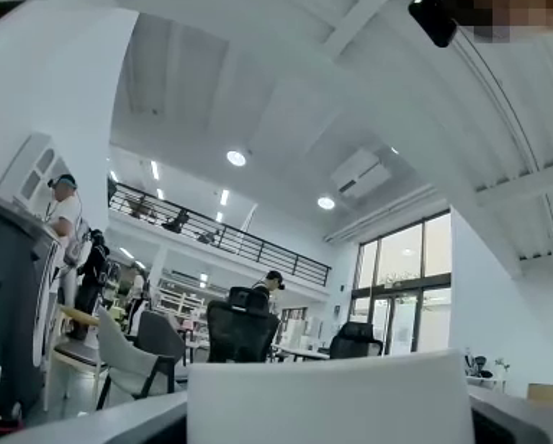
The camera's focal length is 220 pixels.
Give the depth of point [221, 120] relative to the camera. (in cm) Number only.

617.4

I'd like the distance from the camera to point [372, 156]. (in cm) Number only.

471.6

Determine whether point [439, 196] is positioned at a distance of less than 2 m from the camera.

No.

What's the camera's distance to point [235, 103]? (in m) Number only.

5.621

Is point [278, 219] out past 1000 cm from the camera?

No.

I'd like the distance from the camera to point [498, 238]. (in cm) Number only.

170.6

